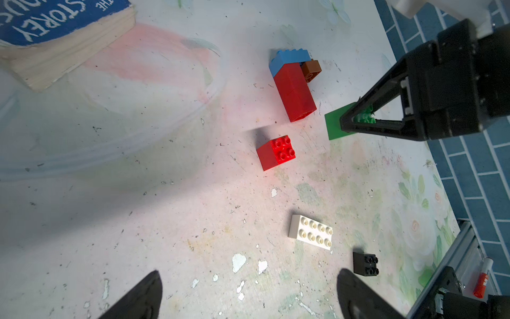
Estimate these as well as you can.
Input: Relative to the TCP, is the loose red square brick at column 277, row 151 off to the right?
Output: Yes
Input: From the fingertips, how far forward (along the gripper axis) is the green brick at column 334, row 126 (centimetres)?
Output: 15.9
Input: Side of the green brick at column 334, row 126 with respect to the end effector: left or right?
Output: right
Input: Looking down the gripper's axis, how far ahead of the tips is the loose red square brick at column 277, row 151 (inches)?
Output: 6.0
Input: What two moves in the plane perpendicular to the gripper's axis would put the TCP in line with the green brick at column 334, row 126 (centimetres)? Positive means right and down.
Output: 10.6, -3.3
